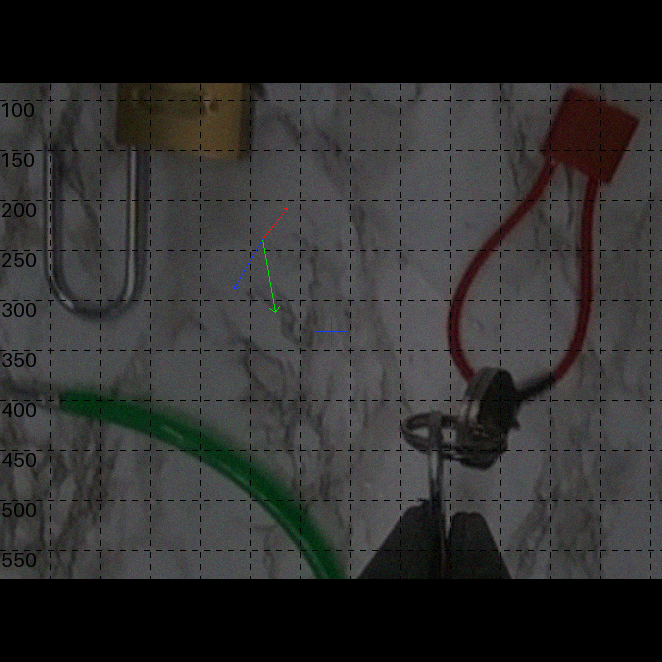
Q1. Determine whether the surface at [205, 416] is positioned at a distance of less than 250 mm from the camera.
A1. No

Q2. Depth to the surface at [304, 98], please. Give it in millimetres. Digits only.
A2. 428

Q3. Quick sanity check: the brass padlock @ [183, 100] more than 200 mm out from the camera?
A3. Yes

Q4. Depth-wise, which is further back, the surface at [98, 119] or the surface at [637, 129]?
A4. surface at [98, 119]

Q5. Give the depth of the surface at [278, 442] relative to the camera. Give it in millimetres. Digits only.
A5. 458

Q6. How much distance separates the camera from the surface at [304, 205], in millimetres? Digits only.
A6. 436

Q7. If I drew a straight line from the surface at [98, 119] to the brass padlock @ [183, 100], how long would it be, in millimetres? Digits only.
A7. 50

